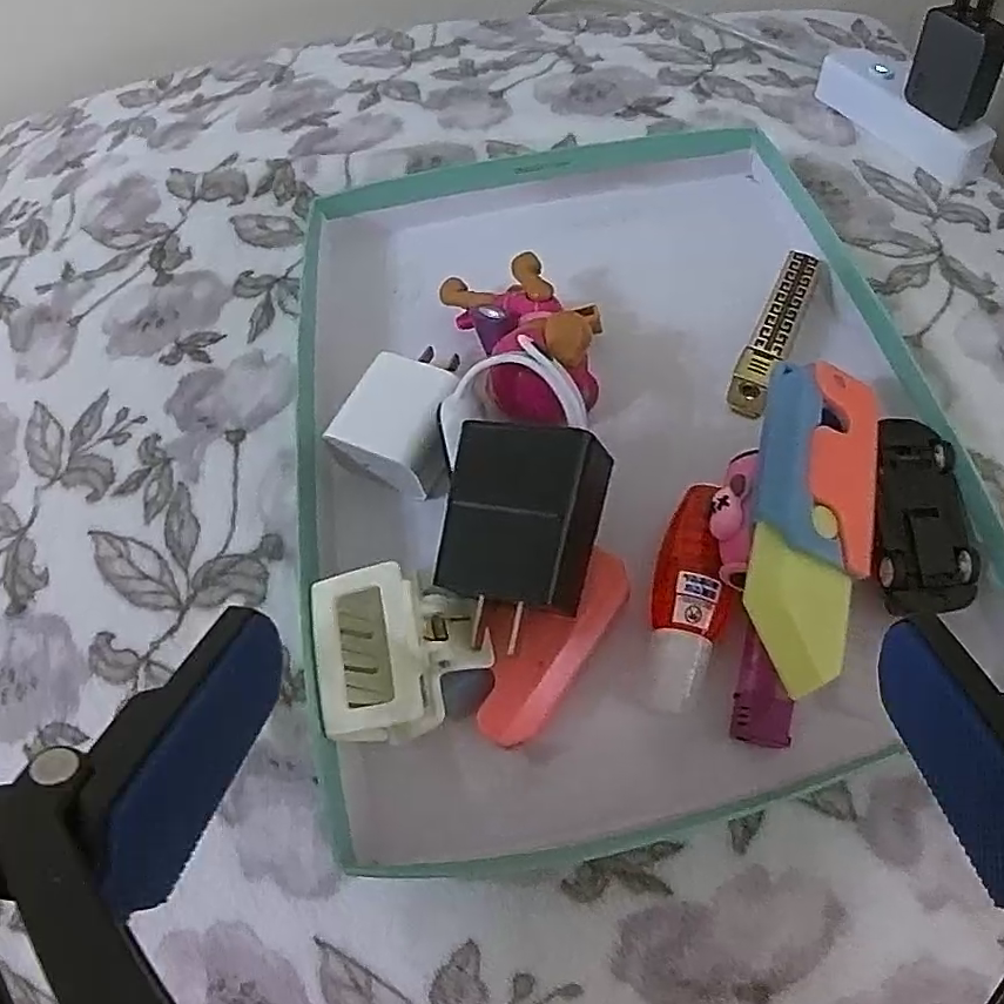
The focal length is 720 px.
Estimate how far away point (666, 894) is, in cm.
18.0
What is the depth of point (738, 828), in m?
0.191
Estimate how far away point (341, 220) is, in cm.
33.5
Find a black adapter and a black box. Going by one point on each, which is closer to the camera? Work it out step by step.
Black adapter: pixel (962, 47), depth ~ 31.6 cm
Black box: pixel (525, 487), depth ~ 20.1 cm
Comparison: 20.1 < 31.6
Answer: black box
